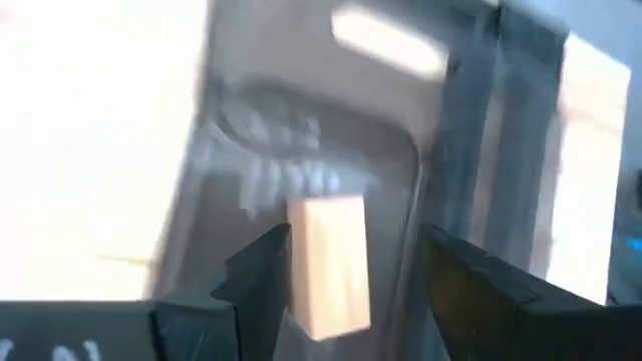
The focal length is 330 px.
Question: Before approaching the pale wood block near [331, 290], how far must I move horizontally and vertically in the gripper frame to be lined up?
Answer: left by 0.007 metres; down by 0.036 metres

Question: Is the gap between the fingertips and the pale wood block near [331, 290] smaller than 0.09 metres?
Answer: yes

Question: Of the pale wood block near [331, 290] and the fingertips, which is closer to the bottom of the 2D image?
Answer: the pale wood block near [331, 290]

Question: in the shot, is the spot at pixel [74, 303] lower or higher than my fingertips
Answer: lower

